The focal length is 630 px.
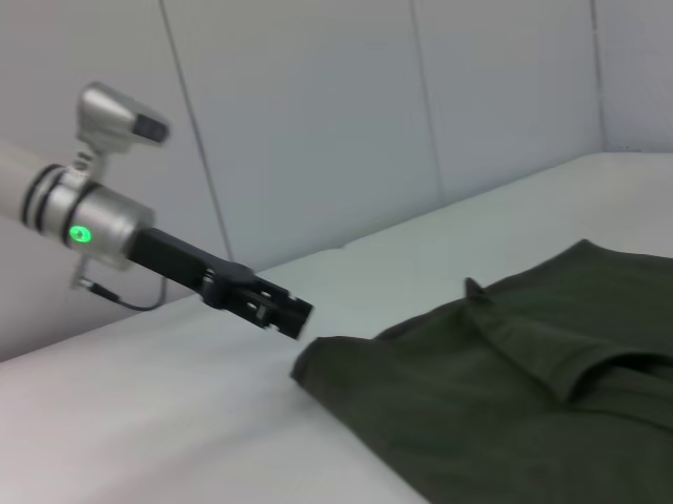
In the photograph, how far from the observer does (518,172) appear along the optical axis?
3.770ft

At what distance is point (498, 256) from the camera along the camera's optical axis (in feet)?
2.541

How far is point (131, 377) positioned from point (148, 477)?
0.655ft

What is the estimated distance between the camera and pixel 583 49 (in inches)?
45.76

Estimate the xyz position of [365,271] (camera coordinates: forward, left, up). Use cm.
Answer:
(82.4, -2.9, -2.1)

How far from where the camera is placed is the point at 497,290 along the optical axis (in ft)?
2.192

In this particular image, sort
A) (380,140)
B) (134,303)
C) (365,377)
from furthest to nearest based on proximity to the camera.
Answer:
(380,140)
(134,303)
(365,377)

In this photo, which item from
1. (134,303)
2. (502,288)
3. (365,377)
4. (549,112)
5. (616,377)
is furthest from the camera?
(549,112)

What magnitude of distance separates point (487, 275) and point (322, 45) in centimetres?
43.0

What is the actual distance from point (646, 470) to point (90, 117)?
431 mm

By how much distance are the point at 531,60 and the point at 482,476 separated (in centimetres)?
89.9

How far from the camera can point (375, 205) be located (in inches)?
40.11

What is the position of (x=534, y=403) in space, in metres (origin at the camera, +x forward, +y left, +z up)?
(0.452, -0.135, -0.105)

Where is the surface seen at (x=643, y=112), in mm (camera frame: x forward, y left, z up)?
(1124, -524, 249)

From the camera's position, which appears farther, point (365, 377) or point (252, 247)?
point (252, 247)

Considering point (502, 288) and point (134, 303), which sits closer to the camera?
point (502, 288)

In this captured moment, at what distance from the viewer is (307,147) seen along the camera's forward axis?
0.944m

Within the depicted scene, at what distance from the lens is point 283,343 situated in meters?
0.647

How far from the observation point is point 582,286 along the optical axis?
63.8cm

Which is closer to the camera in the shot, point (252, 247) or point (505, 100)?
point (252, 247)

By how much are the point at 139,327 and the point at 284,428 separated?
0.368 m

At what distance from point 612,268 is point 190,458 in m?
0.459

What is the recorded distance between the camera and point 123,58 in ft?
2.617
